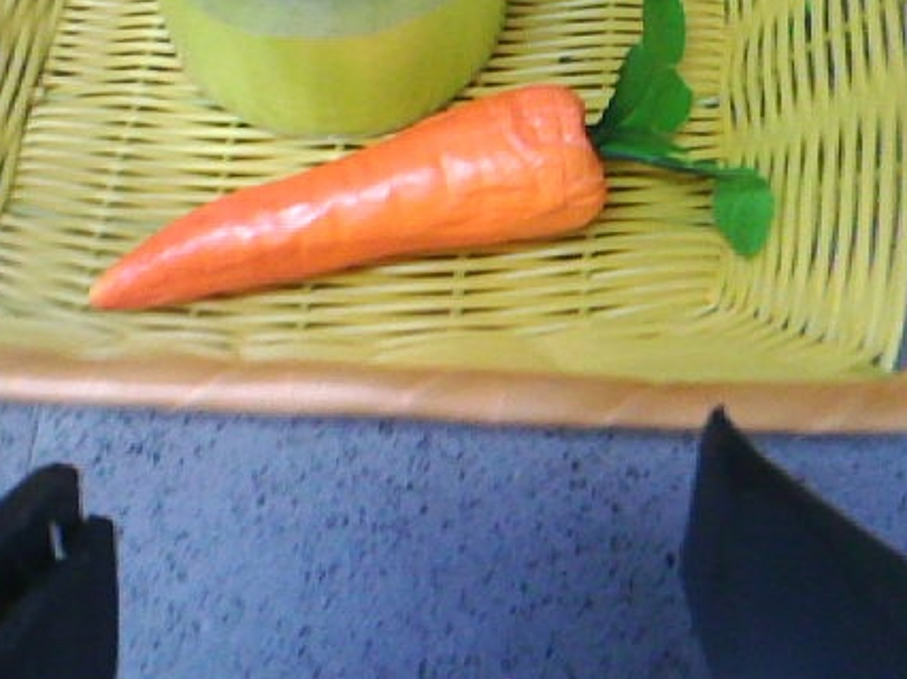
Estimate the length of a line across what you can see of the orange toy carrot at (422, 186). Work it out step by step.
Physical size ≈ 12.6 cm
Edge pixels: (131, 251), (595, 148)
Apparent size = √((595 - 131)² + (251 - 148)²) = 475 px
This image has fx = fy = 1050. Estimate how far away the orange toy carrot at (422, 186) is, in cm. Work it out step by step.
Distance from the camera = focal length × physical size / apparent size = 1050 × 12.6 / 475 = 27.9 cm
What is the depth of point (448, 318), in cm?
28.8
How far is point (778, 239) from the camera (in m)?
0.281
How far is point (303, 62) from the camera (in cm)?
28.2
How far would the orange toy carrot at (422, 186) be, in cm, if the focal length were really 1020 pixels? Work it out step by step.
Distance from the camera = focal length × physical size / apparent size = 1020 × 12.6 / 475 = 27.1 cm
